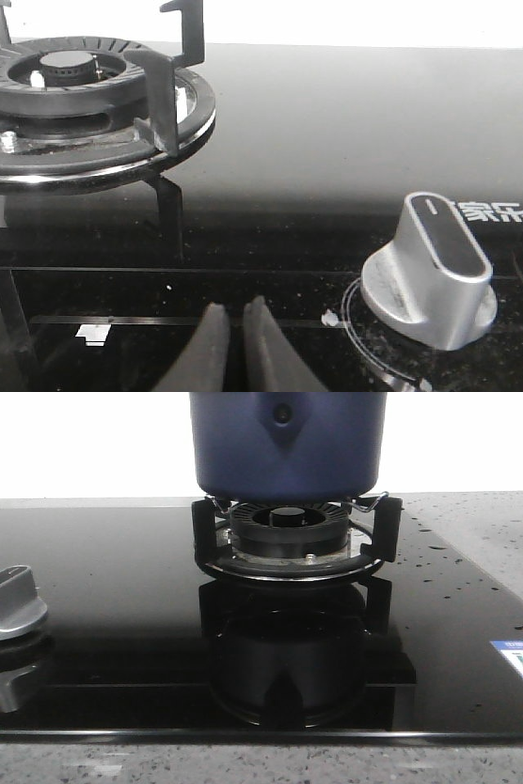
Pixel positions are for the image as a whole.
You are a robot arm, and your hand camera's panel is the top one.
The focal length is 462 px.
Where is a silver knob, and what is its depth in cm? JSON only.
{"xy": [430, 272], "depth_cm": 14.1}
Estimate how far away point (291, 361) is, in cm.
8.0
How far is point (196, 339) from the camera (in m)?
0.093
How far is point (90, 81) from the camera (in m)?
0.304
